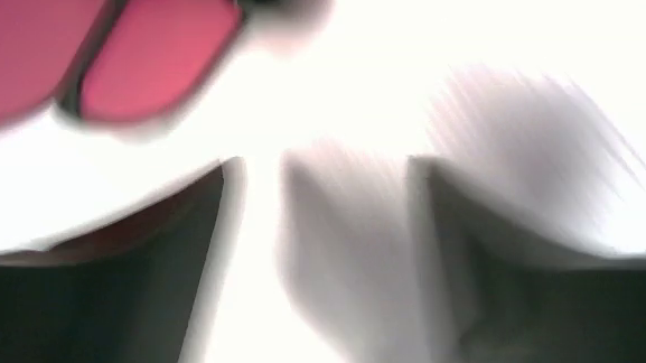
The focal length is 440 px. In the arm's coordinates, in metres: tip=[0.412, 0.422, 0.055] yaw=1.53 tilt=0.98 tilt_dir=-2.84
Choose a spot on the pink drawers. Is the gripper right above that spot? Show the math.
Pink drawers: at (155, 56)
Spot straight below the gripper: (359, 162)
Error right in the image ≈ -0.069 m
Error up in the image ≈ 0.040 m
Image right, in the arm's axes = (cos(yaw), sin(yaw)) = (cos(1.53), sin(1.53)) = (0.041, 0.999)
Image up, in the arm's axes = (-sin(yaw), cos(yaw)) = (-0.999, 0.041)
Move = error right × image right + error up × image up = -0.069 × (0.041, 0.999) + 0.040 × (-0.999, 0.041) = (-0.043, -0.067) m
New position = tip + move = (0.412, 0.422) + (-0.043, -0.067) = (0.369, 0.355) m
Length of the move = √((-0.043)² + (-0.067)²) = 0.080 m
Lined up (within 0.02 m)? 0.080 ≥ 0.02, so no
